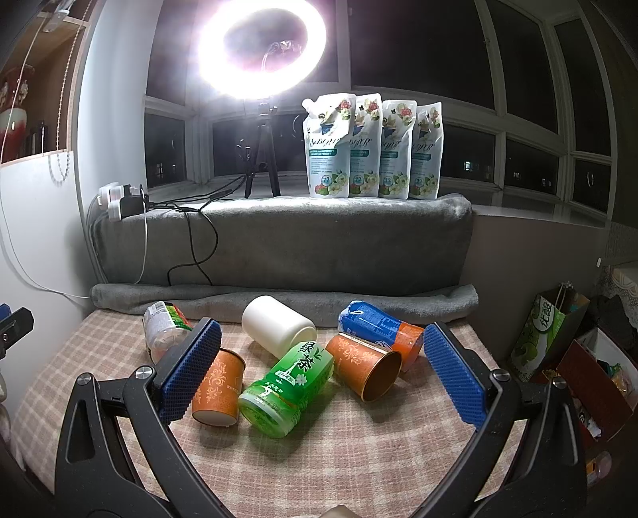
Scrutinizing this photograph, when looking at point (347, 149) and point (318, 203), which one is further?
point (347, 149)

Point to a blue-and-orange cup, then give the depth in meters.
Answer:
[379,326], 0.316 meters

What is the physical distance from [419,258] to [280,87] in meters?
0.42

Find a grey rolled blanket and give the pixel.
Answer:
(279,297)

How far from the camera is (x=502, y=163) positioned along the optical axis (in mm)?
1011

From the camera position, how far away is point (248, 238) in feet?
1.33

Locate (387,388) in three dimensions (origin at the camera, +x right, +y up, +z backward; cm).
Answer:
(8.7, -17.5, -27.2)

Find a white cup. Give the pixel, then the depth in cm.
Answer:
[277,324], 31.6 cm

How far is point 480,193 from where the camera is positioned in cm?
108.1

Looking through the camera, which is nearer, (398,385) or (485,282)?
(398,385)

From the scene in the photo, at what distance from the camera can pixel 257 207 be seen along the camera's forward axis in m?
0.40

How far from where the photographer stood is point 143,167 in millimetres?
639

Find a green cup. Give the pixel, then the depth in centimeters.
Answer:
[287, 388], 22.3 centimeters

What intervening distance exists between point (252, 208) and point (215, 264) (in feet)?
0.42

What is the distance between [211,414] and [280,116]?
116.3 centimetres

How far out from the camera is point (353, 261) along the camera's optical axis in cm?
41.8

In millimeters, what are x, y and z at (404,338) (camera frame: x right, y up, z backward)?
(108, -110, -287)

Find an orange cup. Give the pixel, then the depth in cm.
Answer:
[219,384], 22.5 cm

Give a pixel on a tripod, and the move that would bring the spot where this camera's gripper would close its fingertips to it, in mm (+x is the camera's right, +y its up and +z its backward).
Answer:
(264, 145), offset (-109, 248, -315)

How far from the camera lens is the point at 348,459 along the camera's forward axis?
187mm

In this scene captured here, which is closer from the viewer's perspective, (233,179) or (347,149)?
(347,149)

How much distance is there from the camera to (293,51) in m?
0.39

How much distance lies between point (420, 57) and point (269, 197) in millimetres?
1148
